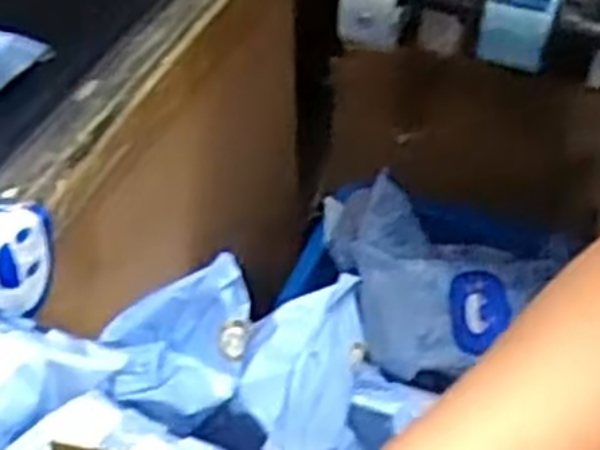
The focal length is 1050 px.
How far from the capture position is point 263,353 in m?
0.748

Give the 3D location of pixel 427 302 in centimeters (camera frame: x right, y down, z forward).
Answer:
(12.5, 7.6, 102.0)

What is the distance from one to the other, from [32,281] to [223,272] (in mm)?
129

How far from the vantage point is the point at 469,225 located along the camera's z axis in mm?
1194

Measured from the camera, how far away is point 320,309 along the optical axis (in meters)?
0.765

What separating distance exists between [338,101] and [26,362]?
0.702 metres

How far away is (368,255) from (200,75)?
28.6 cm

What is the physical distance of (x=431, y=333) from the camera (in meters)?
1.014

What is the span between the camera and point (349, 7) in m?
0.780

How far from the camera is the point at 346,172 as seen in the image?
1.327m

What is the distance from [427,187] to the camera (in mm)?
1350

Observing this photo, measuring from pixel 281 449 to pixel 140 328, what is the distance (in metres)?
0.125

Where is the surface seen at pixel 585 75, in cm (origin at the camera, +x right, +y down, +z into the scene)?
(33.7, -17.6, 122.6)

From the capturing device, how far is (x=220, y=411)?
2.337 ft

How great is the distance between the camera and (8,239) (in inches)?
26.99

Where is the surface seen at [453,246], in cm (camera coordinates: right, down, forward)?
(17.4, 2.4, 118.6)
